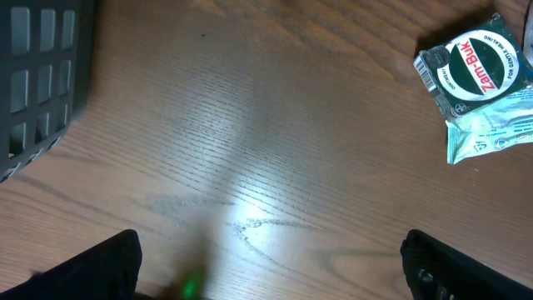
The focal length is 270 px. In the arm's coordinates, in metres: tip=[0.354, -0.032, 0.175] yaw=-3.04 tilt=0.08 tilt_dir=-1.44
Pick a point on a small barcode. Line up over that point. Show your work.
Small barcode: at (422, 70)
Going straight down, the gripper lands at: (268, 116)
Error right in the picture ≈ 0.132 m
Error up in the picture ≈ 0.048 m
Picture right, in the arm's axes = (cos(yaw), sin(yaw)) = (cos(-3.04), sin(-3.04)) = (-0.995, -0.101)
Picture up, in the arm's axes = (-sin(yaw), cos(yaw)) = (0.101, -0.995)
Move = error right × picture right + error up × picture up = 0.132 × (-0.995, -0.101) + 0.048 × (0.101, -0.995) = (-0.126, -0.061) m
Goal = tip + move = (0.354, -0.032) + (-0.126, -0.061) = (0.228, -0.093) m
Distance to move = √((-0.126)² + (-0.061)²) = 0.140 m
Lined up already (within 0.02 m)? 0.140 ≥ 0.02, so no
